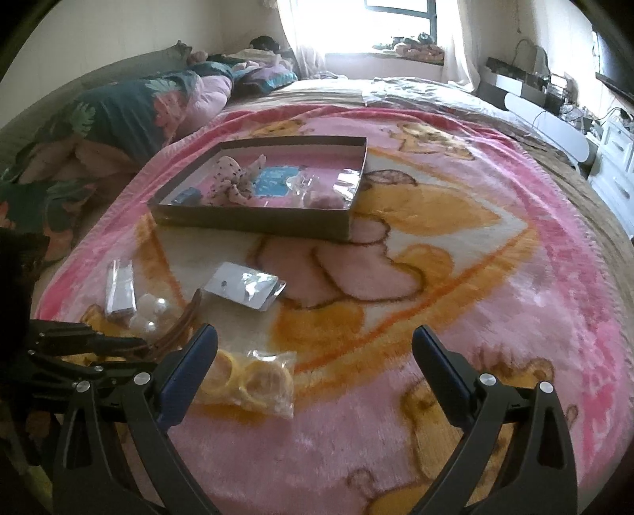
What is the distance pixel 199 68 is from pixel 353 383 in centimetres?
126.7

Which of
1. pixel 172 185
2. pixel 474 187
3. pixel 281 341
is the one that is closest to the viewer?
pixel 281 341

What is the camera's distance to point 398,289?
20.7 cm

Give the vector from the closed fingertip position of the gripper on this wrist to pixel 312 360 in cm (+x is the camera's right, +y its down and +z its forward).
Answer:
(-0.2, 3.7, 4.0)

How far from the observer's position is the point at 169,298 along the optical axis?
0.219 metres

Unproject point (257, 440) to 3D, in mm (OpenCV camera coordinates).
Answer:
(-38, 120, 126)

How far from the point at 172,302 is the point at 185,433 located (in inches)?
5.26

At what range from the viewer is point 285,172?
365mm

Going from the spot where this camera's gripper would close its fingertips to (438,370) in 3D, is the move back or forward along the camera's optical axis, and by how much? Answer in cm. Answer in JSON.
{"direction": "back", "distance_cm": 4.8}

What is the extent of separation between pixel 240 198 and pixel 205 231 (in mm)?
63

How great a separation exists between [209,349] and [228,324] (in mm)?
101

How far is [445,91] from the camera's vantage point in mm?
1013

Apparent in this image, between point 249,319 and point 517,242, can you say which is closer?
point 249,319

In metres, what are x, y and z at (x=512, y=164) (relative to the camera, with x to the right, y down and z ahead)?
(0.429, -0.207, 0.364)

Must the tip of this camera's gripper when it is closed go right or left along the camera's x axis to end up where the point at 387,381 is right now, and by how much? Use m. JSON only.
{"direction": "right", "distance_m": 0.051}

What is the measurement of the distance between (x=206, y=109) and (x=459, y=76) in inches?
100.96

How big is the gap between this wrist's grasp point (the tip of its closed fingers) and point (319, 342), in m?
0.057

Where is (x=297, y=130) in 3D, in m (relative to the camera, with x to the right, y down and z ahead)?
(-0.040, -0.310, 0.523)

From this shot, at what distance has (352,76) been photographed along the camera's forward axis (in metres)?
2.086

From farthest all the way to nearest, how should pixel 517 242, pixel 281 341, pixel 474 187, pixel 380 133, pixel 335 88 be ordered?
pixel 335 88
pixel 380 133
pixel 474 187
pixel 517 242
pixel 281 341

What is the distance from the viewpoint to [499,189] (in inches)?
11.98

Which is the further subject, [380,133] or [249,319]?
[380,133]

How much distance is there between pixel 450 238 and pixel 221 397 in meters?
0.266

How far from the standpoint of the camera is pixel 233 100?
1039 millimetres

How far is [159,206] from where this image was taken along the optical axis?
287 mm

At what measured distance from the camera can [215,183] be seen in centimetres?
32.5

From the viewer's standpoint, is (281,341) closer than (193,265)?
Yes
